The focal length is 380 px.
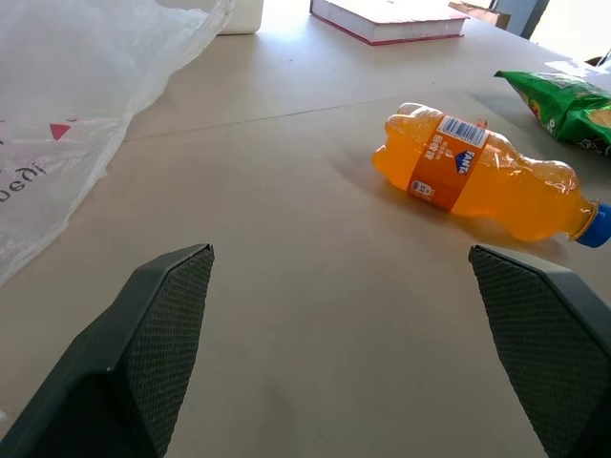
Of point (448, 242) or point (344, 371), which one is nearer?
point (344, 371)

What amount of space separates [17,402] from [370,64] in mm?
484

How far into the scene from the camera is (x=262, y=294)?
0.19 m

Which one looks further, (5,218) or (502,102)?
(502,102)

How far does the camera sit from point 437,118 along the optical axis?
0.25m

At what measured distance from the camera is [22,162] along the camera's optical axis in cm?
20.2

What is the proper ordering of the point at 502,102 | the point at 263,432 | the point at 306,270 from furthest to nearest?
the point at 502,102 > the point at 306,270 > the point at 263,432

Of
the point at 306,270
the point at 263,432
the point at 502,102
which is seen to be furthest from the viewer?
the point at 502,102

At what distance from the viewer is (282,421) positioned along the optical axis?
0.15 meters

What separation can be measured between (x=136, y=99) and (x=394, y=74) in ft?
1.08

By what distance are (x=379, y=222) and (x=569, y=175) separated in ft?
0.40

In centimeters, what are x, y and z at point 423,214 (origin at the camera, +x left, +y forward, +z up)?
(-8.2, 26.5, 1.1)

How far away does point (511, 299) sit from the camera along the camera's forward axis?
84 millimetres

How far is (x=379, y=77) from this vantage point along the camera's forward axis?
0.45 m

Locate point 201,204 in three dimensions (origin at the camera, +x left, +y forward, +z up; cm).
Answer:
(6.5, 23.6, 1.6)

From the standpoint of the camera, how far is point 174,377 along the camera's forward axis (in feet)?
0.25

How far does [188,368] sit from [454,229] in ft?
0.71

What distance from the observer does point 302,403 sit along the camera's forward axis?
152 mm

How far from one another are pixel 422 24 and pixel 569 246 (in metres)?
0.45

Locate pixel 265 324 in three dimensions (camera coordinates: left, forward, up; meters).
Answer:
(0.019, 0.178, -0.045)

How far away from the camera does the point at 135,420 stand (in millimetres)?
61

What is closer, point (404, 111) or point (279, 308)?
point (279, 308)

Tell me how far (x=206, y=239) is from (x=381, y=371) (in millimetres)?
117
